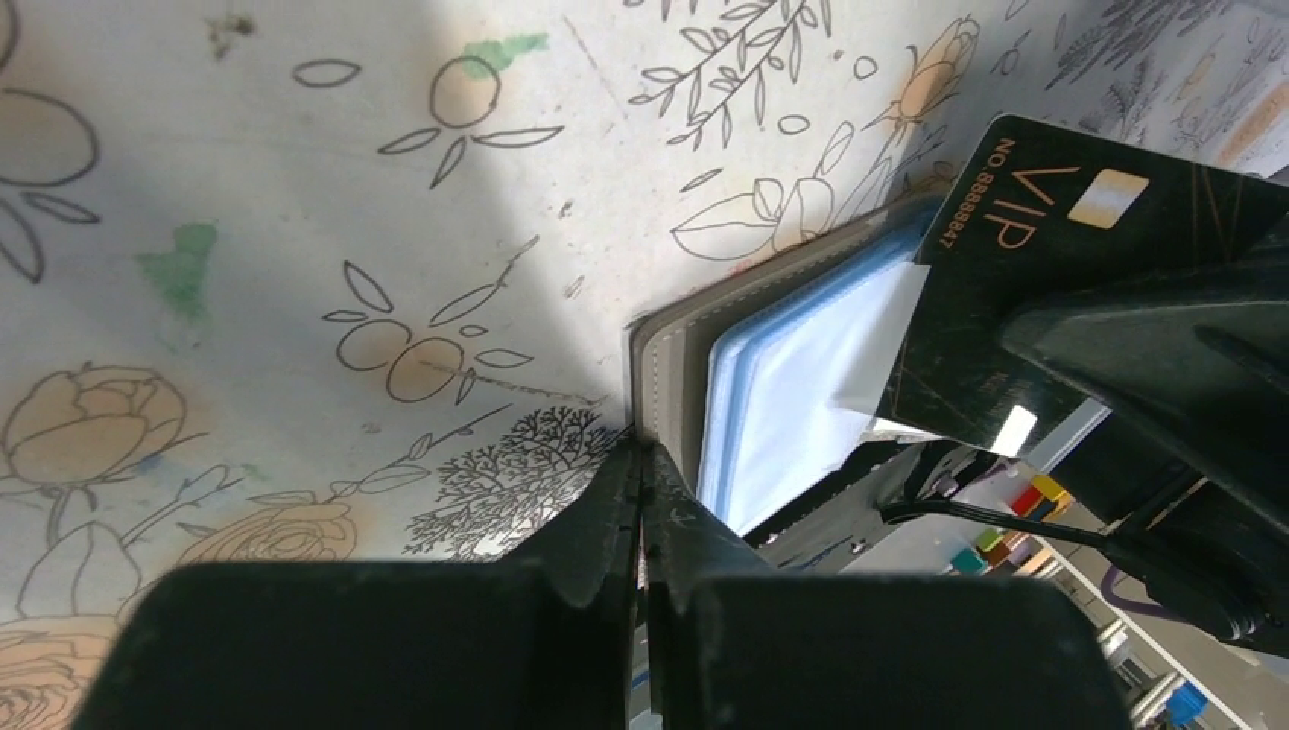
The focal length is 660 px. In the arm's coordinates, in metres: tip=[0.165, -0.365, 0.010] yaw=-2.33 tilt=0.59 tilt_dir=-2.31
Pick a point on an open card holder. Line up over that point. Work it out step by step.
Open card holder: at (669, 358)
Going straight down, the gripper lands at: (633, 448)
Offset right in the picture: about 0.007 m
Offset up in the picture: about 0.030 m
Picture right, in the arm's axes = (cos(yaw), sin(yaw)) = (cos(-2.33), sin(-2.33)) = (-0.688, -0.725)
Picture up, in the arm's axes = (-sin(yaw), cos(yaw)) = (0.725, -0.688)
Move = offset right * picture right + offset up * picture up = 0.007 * (-0.688, -0.725) + 0.030 * (0.725, -0.688) = (0.017, -0.026) m
New position = tip + move = (0.165, -0.365) + (0.017, -0.026) = (0.182, -0.391) m
Distance to move = sqrt(0.017^2 + (-0.026)^2) = 0.031 m
Lined up already (within 0.02 m)? 0.031 >= 0.02, so no
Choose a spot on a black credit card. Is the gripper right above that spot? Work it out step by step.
Black credit card: at (1064, 228)
Going straight down, the gripper lands at: (633, 448)
Offset right in the picture: about 0.084 m
Offset up in the picture: about 0.047 m
Picture right, in the arm's axes = (cos(yaw), sin(yaw)) = (cos(-2.33), sin(-2.33)) = (-0.688, -0.725)
Picture up, in the arm's axes = (-sin(yaw), cos(yaw)) = (0.725, -0.688)
Move = offset right * picture right + offset up * picture up = 0.084 * (-0.688, -0.725) + 0.047 * (0.725, -0.688) = (-0.024, -0.093) m
New position = tip + move = (0.165, -0.365) + (-0.024, -0.093) = (0.141, -0.458) m
Distance to move = sqrt((-0.024)^2 + (-0.093)^2) = 0.096 m
Lined up (within 0.02 m)? 0.096 >= 0.02, so no
